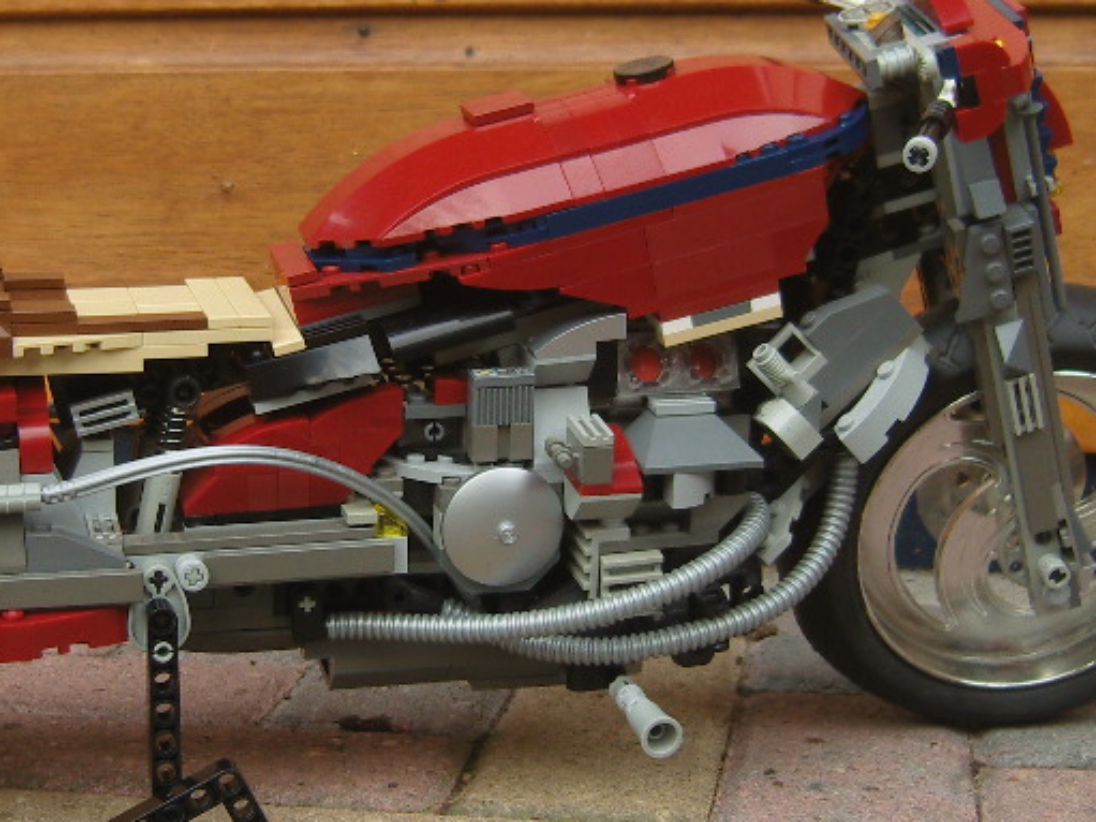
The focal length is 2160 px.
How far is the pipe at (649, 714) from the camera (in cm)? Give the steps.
Opposite edges: (607, 688), (678, 753)
Real size ≈ 2.5 cm
Apparent size = sqrt((678 - 607)^2 + (753 - 688)^2) = 96 px
Distance from the camera = focal length * real size / apparent size = 2160 * 2.5 / 96 = 56.2 cm
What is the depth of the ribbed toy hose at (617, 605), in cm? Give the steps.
Opposite edges: (327, 639), (860, 474)
Real size ≈ 14.8 cm
Apparent size = sqrt((860 - 327)^2 + (639 - 474)^2) = 558 px
Distance from the camera = focal length * real size / apparent size = 2160 * 14.8 / 558 = 57.3 cm
